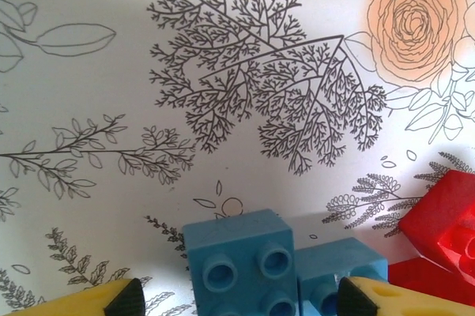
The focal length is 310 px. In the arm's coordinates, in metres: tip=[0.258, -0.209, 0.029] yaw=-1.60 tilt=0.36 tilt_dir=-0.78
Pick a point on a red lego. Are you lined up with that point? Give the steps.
Red lego: at (445, 226)
Where the gripper would land: (240, 292)
Offset right in the image ≈ 0.077 m
Offset up in the image ≈ 0.013 m
Image right, in the arm's axes = (cos(yaw), sin(yaw)) = (cos(-1.60), sin(-1.60)) = (-0.029, -1.000)
Image up, in the arm's axes = (-sin(yaw), cos(yaw)) = (1.000, -0.029)
Move = offset right * image right + offset up * image up = 0.077 * (-0.029, -1.000) + 0.013 * (1.000, -0.029) = (0.011, -0.077) m
Goal = tip + move = (0.258, -0.209) + (0.011, -0.077) = (0.269, -0.286) m
Length of the move = sqrt(0.011^2 + (-0.077)^2) = 0.078 m
Lined up (within 0.02 m)? 0.078 >= 0.02, so no
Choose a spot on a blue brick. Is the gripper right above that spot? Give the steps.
Blue brick: at (241, 256)
Where the gripper would land: (240, 292)
Offset right in the image ≈ 0.000 m
Offset up in the image ≈ 0.013 m
Image right, in the arm's axes = (cos(yaw), sin(yaw)) = (cos(-1.60), sin(-1.60)) = (-0.029, -1.000)
Image up, in the arm's axes = (-sin(yaw), cos(yaw)) = (1.000, -0.029)
Move = offset right * image right + offset up * image up = 0.000 * (-0.029, -1.000) + 0.013 * (1.000, -0.029) = (0.013, 0.000) m
Goal = tip + move = (0.258, -0.209) + (0.013, 0.000) = (0.271, -0.209) m
Length of the move = sqrt(0.013^2 + 0.000^2) = 0.013 m
Lined up (within 0.02 m)? 0.013 < 0.02, so yes
